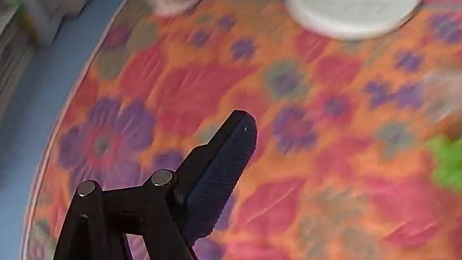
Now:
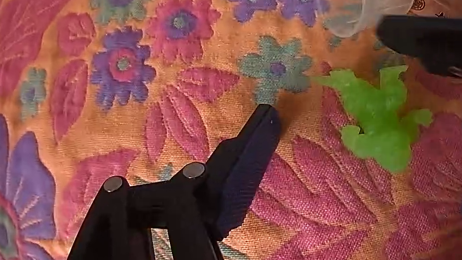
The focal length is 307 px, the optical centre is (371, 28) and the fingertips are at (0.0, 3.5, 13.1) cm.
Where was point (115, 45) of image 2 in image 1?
[288, 116]
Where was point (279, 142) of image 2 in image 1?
[396, 177]
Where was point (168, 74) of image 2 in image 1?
[327, 136]
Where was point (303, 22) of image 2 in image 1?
[410, 110]
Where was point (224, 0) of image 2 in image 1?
[361, 94]
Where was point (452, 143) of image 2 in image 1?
out of view
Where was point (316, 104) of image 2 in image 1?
[418, 156]
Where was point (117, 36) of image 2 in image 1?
[289, 110]
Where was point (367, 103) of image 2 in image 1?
[446, 156]
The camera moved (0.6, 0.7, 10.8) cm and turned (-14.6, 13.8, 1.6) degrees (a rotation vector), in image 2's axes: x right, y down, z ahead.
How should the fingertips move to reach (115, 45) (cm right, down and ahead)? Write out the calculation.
In image 1: (288, 116)
Lens distortion: too large to triangulate
Depth ≈ 11.3 cm
Right of the camera ≈ -12.8 cm
Down from the camera ≈ 0.9 cm
From the fingertips = (right, down, depth) - fingertips = (-12.8, 0.9, 11.3) - (0.0, 3.5, 13.1) = (-12.8, -2.6, -1.8) cm
Between the fingers? no
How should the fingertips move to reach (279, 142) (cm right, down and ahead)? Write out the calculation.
In image 1: (396, 177)
Lens distortion: too large to triangulate
Depth ≈ 11.4 cm
Right of the camera ≈ -3.7 cm
Down from the camera ≈ 4.6 cm
From the fingertips = (right, down, depth) - fingertips = (-3.7, 4.6, 11.4) - (0.0, 3.5, 13.1) = (-3.7, 1.1, -1.7) cm
Between the fingers? maybe
